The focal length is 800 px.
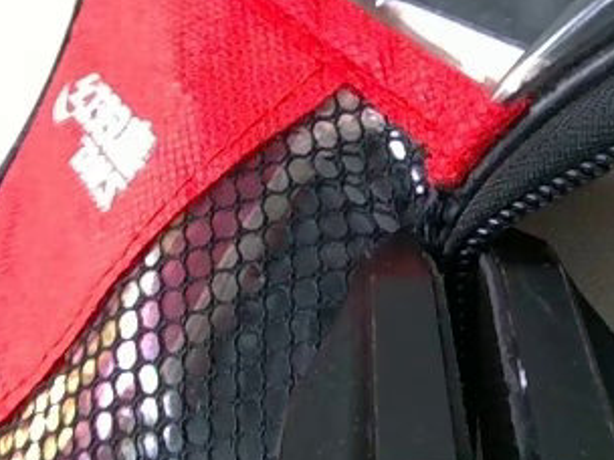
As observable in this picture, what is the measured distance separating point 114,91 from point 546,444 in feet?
0.315

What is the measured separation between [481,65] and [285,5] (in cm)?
3.3

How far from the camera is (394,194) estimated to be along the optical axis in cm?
9.4

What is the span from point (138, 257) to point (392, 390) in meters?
0.064

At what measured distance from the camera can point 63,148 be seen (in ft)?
0.469

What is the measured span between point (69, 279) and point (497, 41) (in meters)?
0.080

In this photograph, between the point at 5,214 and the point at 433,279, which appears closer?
the point at 433,279

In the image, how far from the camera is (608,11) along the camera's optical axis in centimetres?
7.2

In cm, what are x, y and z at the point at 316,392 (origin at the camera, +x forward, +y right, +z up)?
(7.0, 0.1, -1.4)

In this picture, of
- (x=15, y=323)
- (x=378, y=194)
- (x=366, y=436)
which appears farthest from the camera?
(x=15, y=323)

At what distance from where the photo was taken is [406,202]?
93 mm

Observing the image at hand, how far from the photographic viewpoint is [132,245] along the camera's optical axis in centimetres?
12.3

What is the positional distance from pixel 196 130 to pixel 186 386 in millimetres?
36

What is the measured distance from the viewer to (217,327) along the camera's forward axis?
0.109m

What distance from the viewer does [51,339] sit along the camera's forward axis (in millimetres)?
134

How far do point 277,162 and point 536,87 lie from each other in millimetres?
39

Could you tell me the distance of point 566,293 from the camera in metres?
0.073

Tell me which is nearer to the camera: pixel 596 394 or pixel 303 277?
pixel 596 394

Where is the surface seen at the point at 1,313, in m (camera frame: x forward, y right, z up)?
(0.147, -0.054, -0.015)

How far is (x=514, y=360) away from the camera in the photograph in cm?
6.9

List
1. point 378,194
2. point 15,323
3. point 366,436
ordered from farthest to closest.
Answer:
point 15,323 → point 378,194 → point 366,436

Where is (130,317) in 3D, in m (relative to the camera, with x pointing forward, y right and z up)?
(0.121, -0.026, -0.013)
